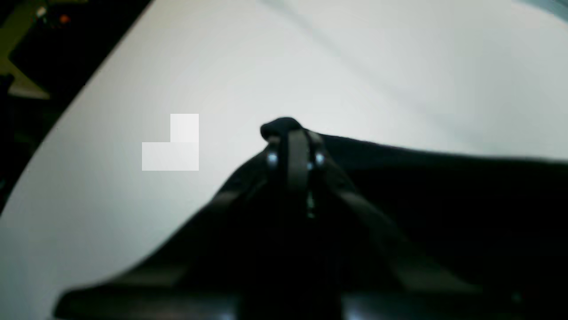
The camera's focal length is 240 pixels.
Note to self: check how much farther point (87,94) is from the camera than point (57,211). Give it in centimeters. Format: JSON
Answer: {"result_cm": 7.3}
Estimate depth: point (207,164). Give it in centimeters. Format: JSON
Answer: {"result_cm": 23.3}
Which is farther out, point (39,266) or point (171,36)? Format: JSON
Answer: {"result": "point (171,36)"}
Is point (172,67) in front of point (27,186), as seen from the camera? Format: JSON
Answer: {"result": false}
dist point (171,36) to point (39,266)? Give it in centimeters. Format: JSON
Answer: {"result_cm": 29.5}
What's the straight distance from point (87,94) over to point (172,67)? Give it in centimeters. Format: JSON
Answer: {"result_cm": 10.5}
